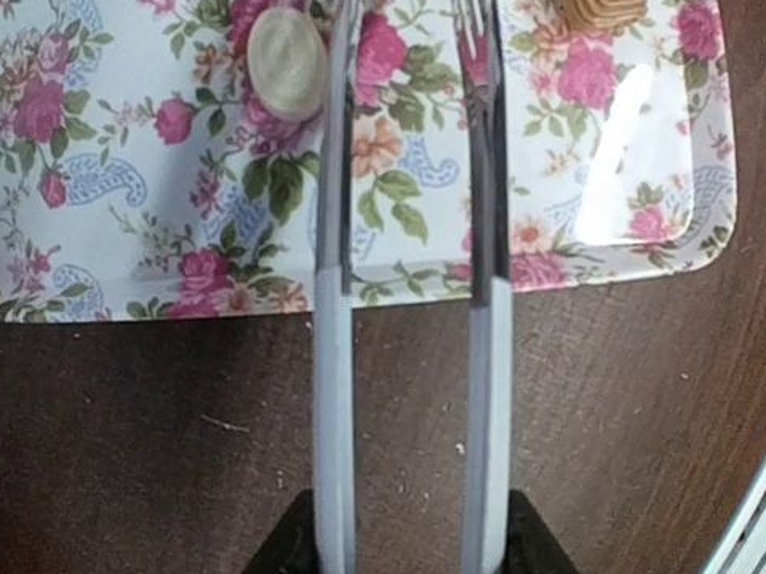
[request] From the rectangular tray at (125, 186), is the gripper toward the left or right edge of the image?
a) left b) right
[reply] b) right
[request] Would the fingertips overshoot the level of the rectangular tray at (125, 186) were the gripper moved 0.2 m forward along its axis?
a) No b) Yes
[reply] b) Yes
